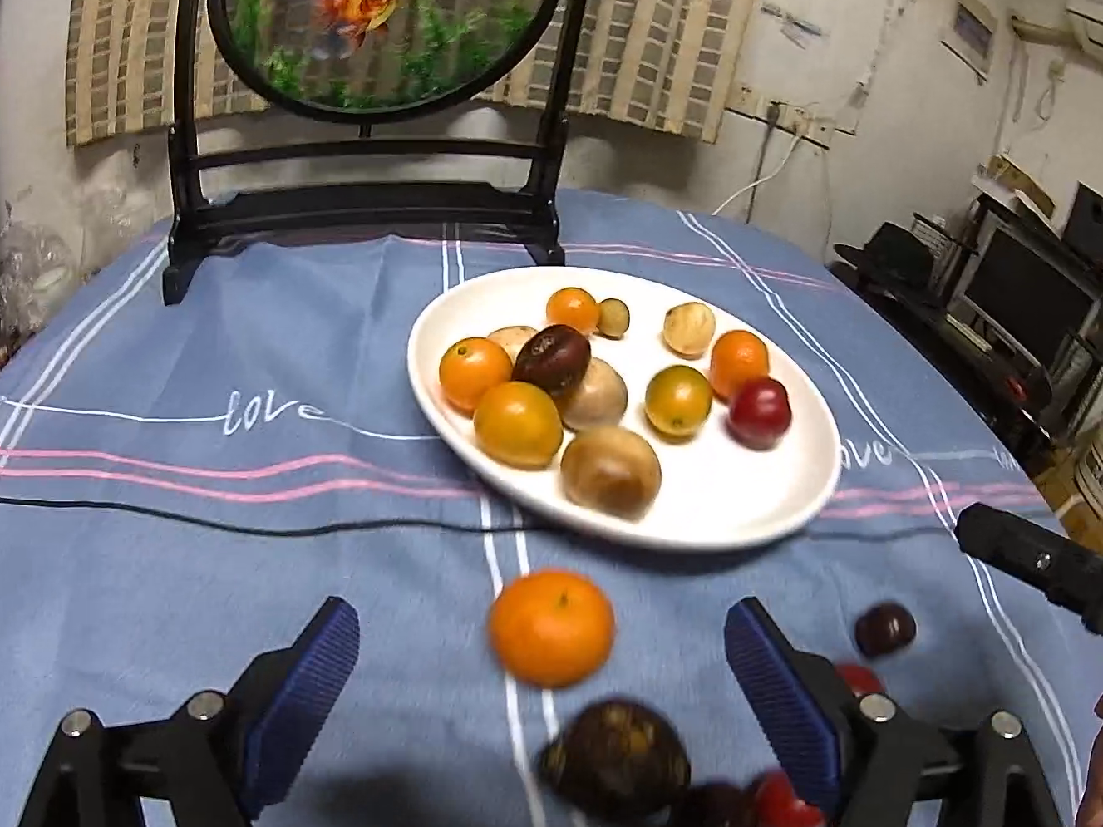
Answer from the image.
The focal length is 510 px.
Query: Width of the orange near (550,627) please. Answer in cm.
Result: 4.3 cm
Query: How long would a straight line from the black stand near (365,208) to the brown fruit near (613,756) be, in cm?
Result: 45.2 cm
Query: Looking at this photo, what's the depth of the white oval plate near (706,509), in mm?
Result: 246 mm
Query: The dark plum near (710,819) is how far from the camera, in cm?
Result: 12.5 cm
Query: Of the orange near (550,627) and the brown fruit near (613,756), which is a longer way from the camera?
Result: the orange
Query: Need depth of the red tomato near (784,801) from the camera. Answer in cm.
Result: 12.8 cm
